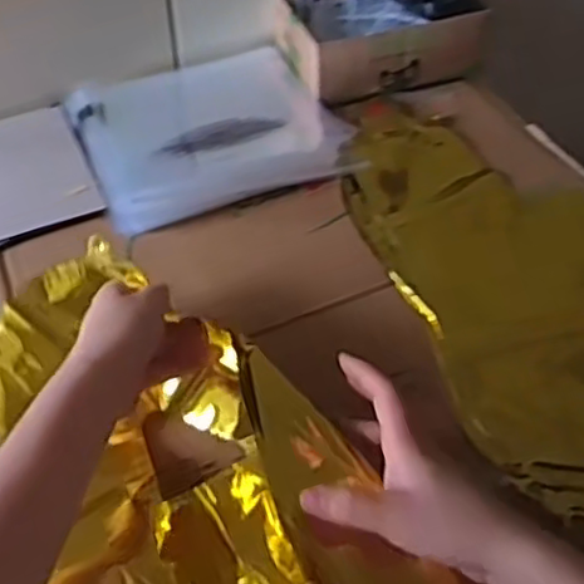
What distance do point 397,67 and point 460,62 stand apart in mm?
72

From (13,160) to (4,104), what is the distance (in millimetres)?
78

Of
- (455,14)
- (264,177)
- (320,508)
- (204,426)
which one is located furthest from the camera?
(455,14)

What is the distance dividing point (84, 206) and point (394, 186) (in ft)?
0.925

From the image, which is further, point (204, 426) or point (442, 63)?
point (442, 63)

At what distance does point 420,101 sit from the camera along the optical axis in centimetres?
84.2

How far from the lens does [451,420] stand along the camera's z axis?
60.2 cm

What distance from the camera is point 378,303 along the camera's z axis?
2.173 ft

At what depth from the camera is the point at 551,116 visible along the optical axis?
5.248 feet

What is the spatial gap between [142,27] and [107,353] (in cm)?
45.8

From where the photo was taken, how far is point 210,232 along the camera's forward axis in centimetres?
71.1

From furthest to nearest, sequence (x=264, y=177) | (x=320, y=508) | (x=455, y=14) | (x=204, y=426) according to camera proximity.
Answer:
(x=455, y=14)
(x=264, y=177)
(x=204, y=426)
(x=320, y=508)

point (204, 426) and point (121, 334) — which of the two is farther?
point (204, 426)

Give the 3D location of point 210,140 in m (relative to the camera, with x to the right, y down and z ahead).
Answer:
(-0.079, -0.147, 0.778)

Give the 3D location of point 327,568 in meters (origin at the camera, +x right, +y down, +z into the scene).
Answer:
(0.020, 0.163, 0.497)

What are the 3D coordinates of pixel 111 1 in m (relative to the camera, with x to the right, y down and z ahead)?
(-0.178, -0.287, 0.781)

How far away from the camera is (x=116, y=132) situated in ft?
2.577

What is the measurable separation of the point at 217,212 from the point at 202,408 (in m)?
0.214

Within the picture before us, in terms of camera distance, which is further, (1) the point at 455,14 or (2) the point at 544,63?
(2) the point at 544,63

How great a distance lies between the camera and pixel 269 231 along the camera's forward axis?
2.349 ft

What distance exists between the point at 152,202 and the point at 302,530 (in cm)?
34.3

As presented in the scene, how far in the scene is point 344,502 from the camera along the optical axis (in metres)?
0.443

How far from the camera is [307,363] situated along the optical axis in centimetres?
62.8
